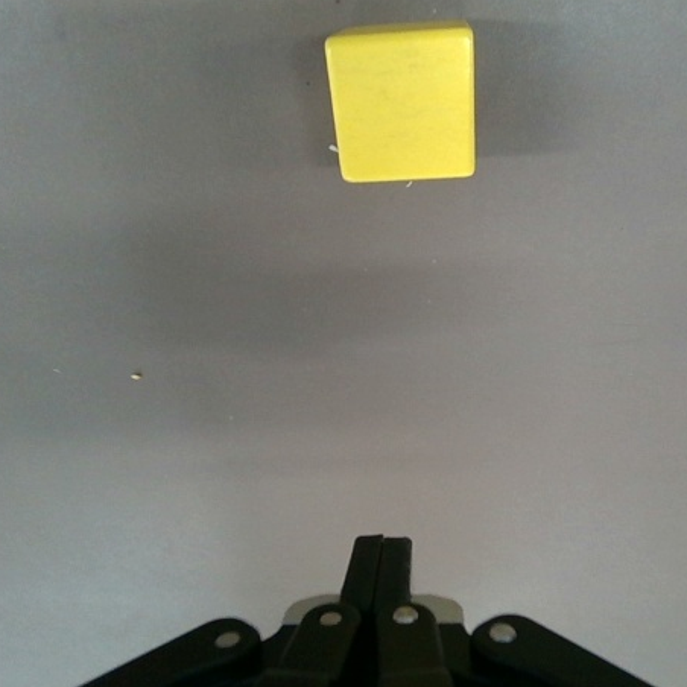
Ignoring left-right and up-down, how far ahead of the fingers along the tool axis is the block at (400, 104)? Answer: 2.2 inches
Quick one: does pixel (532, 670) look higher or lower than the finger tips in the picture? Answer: lower
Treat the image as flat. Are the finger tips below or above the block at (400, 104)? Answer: below
